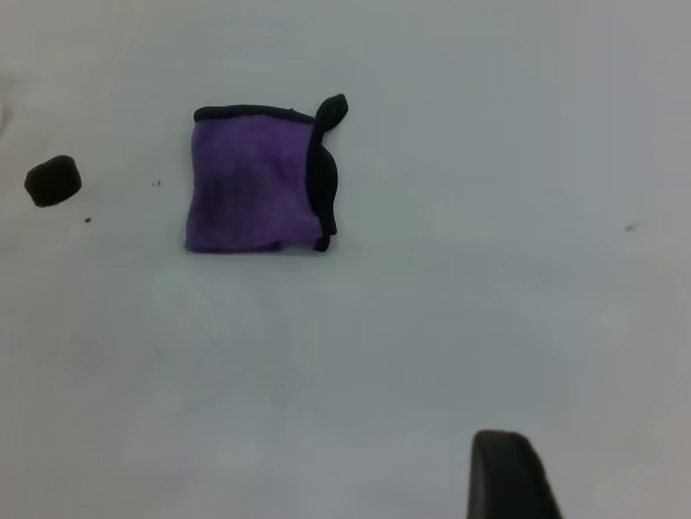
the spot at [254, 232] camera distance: 560 mm
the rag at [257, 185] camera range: 582 mm
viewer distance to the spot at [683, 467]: 492 mm
